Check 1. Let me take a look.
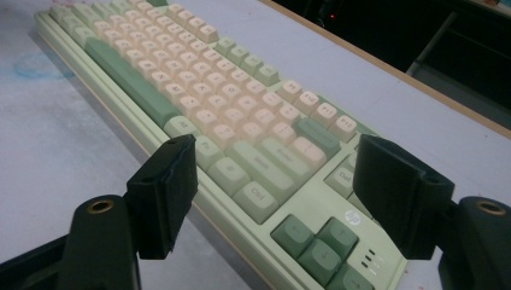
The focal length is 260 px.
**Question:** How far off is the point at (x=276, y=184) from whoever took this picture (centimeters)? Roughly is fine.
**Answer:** It's 16 centimeters away.

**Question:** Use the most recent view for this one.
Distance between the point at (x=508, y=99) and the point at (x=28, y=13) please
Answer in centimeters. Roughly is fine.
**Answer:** 178 centimeters

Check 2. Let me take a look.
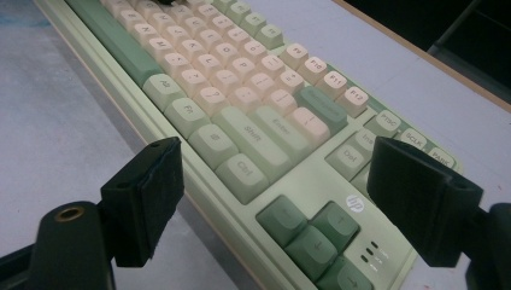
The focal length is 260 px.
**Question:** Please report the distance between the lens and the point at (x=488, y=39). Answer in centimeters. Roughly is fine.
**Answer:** About 122 centimeters from the camera.

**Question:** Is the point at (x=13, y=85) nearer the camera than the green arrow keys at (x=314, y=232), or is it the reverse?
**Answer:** Should be the green arrow keys at (x=314, y=232).

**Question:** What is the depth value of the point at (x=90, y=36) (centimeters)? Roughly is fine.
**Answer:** It's roughly 17 centimeters from the lens.

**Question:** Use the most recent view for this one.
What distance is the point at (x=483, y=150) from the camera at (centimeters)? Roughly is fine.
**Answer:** The camera is 25 centimeters from the point at (x=483, y=150).

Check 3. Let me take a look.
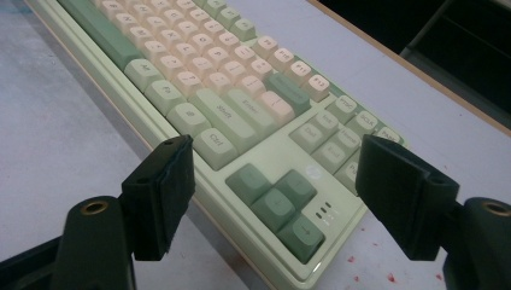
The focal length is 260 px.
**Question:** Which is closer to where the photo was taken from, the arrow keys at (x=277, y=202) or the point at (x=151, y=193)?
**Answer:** Going with the point at (x=151, y=193).

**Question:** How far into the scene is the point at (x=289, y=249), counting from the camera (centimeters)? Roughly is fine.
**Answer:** I'd say 13 centimeters.

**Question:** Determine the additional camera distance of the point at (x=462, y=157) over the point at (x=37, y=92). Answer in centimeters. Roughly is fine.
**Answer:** About 11 centimeters further away.

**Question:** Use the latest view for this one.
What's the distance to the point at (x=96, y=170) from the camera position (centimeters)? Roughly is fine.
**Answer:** About 14 centimeters.

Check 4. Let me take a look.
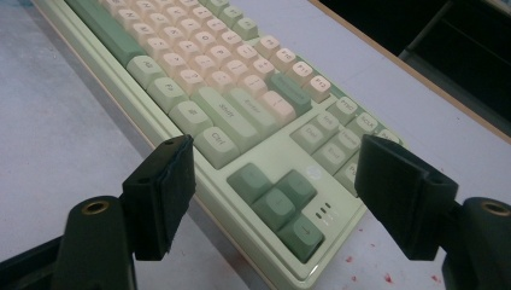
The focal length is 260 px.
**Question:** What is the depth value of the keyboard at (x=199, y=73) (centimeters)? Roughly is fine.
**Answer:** The camera is 18 centimeters from the keyboard at (x=199, y=73).

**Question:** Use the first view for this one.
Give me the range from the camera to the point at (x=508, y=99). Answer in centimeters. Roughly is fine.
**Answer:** 126 centimeters.

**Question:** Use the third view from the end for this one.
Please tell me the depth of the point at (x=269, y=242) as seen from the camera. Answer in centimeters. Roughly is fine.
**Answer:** It's 12 centimeters away.

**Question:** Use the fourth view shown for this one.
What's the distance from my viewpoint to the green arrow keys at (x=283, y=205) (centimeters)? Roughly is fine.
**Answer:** Looks like 13 centimeters.

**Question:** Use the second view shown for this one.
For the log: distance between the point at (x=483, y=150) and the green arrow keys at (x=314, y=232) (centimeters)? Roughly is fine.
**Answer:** It's about 24 centimeters.

